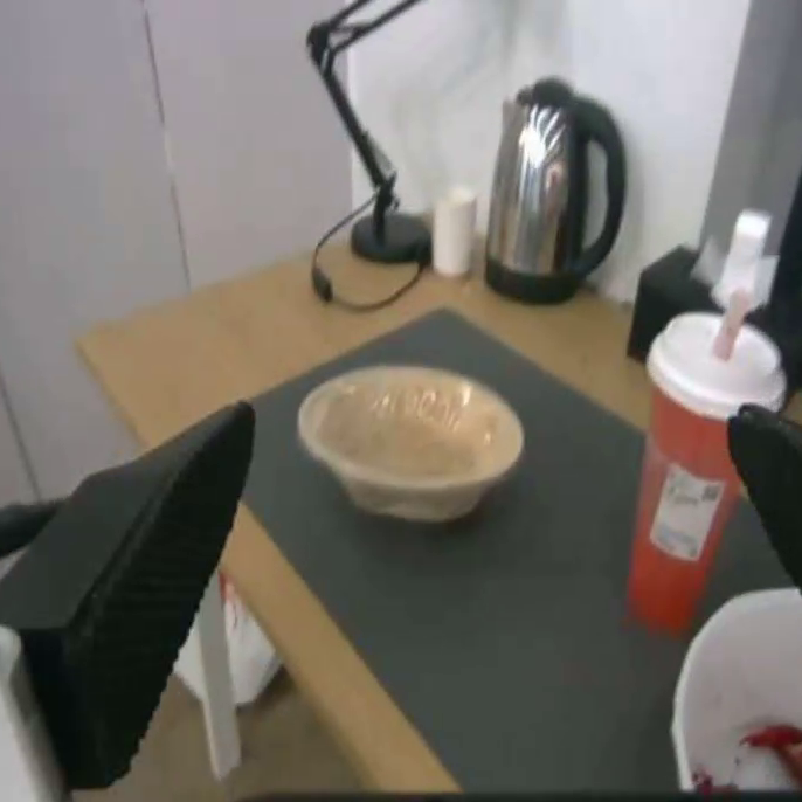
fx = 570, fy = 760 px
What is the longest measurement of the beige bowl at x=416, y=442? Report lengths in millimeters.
Approximately 198 mm.

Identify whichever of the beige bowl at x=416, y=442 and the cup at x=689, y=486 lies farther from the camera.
The beige bowl.

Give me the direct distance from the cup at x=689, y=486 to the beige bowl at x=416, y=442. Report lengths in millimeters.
Approximately 269 mm.

